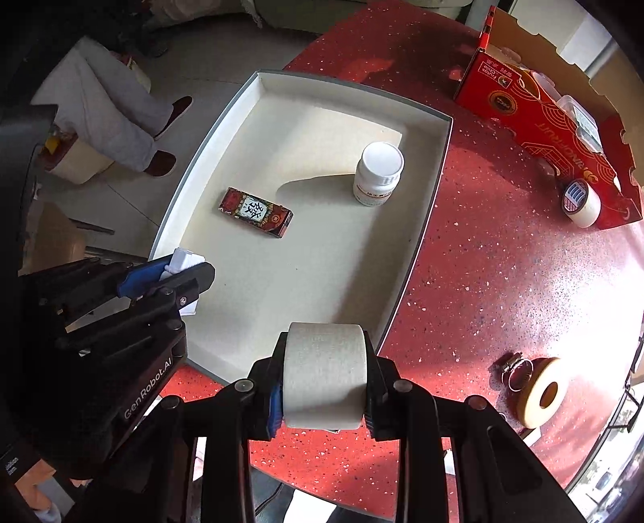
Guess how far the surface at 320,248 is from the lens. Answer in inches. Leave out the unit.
8.0
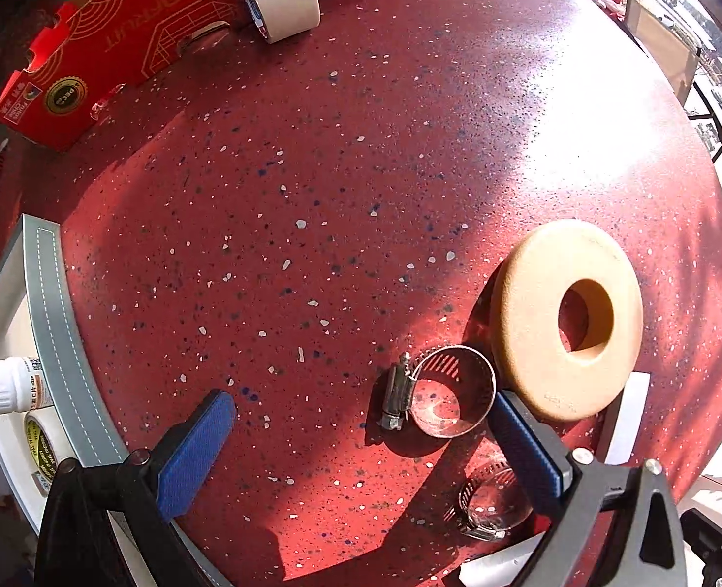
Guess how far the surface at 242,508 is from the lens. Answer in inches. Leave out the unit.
4.3
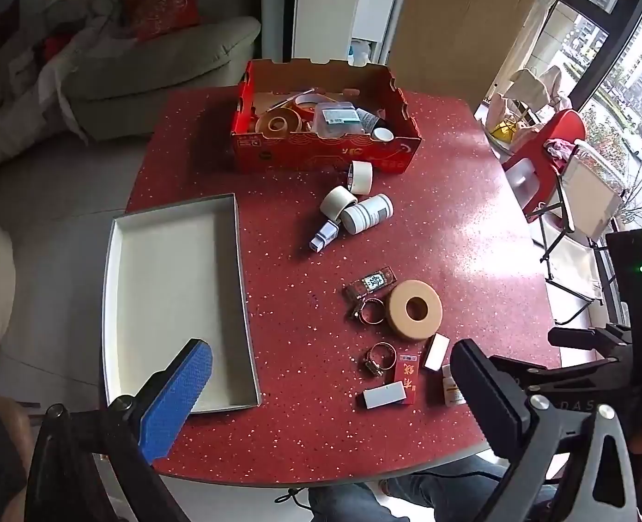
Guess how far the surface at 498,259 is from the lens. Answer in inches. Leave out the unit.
14.9
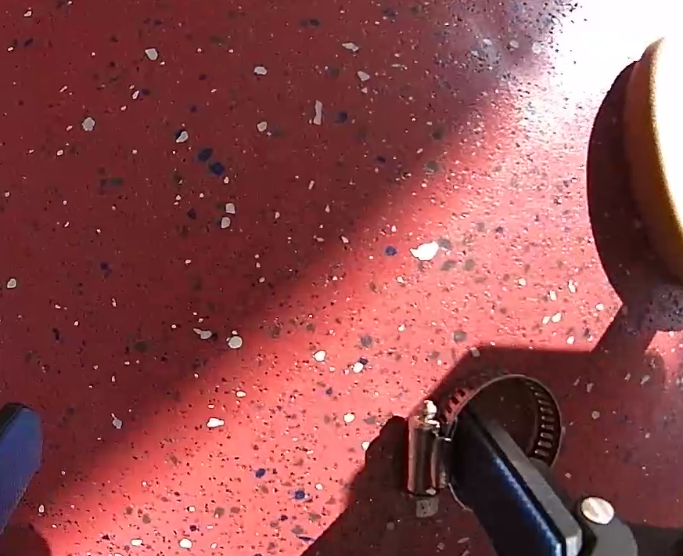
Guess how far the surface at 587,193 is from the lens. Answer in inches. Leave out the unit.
4.9
